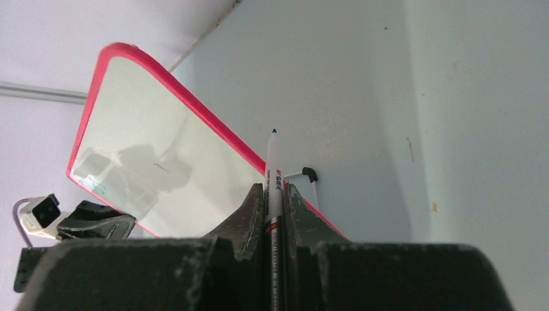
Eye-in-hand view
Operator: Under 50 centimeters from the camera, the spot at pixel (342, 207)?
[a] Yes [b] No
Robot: a
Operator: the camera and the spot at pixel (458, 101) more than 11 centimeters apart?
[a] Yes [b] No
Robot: a
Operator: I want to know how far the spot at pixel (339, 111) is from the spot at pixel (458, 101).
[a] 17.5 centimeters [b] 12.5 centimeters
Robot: b
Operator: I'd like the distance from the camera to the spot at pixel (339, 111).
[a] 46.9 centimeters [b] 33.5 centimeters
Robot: b
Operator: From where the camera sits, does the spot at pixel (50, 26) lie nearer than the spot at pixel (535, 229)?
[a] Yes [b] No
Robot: b
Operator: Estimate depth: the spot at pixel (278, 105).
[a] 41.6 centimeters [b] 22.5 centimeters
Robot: a
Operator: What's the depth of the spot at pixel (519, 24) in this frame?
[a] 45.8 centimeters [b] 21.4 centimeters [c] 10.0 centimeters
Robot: b
